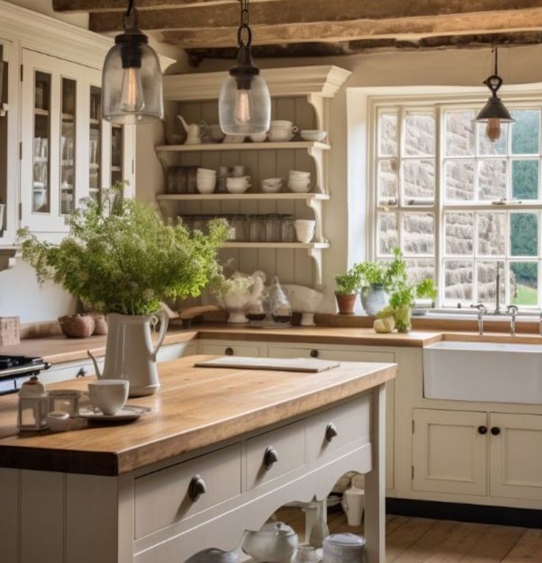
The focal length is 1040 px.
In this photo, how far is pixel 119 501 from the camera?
2.34m

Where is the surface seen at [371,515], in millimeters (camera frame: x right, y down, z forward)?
(399, 929, 4133)

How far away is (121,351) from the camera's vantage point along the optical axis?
3232mm

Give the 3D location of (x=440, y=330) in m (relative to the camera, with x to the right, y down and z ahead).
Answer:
(1.00, 0.29, 6.18)

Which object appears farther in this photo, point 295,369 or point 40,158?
point 40,158

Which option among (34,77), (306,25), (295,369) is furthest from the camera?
(306,25)

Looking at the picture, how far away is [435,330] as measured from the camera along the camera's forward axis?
618cm

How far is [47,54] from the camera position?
196 inches

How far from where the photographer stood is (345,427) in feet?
12.4

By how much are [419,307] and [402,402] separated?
100 centimetres

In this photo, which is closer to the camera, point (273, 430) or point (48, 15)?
point (273, 430)

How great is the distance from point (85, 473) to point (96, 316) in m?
3.33

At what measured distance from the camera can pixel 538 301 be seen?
20.9ft

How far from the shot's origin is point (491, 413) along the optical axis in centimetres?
549

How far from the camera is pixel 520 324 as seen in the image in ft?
19.9

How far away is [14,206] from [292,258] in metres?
2.24

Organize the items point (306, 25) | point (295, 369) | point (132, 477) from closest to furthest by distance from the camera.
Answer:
point (132, 477) < point (295, 369) < point (306, 25)

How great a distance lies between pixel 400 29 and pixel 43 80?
1961mm

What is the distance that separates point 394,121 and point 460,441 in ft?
7.17

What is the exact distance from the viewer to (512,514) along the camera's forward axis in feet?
18.0

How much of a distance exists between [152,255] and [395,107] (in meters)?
3.73

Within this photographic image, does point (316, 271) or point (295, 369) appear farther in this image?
point (316, 271)

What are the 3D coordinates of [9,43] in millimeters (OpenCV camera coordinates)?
(-1182, -1080, 4715)
